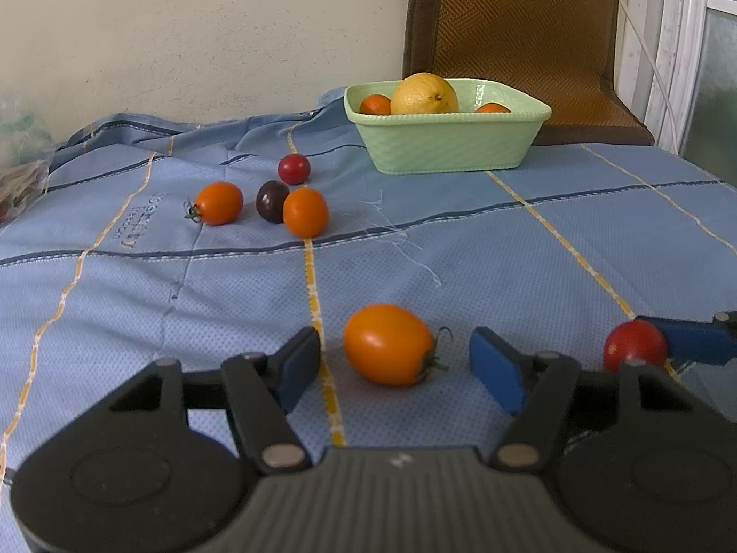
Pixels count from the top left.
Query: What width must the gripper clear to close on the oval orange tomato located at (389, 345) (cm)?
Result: 3.1 cm.
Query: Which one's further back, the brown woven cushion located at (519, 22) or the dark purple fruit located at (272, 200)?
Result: The brown woven cushion.
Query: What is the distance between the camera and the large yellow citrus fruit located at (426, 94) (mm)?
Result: 346 mm.
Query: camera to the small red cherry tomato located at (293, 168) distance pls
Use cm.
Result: 29.4 cm.
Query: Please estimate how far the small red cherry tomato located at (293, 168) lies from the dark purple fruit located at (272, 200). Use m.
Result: 0.061 m.
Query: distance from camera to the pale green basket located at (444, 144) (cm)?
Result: 30.6 cm.
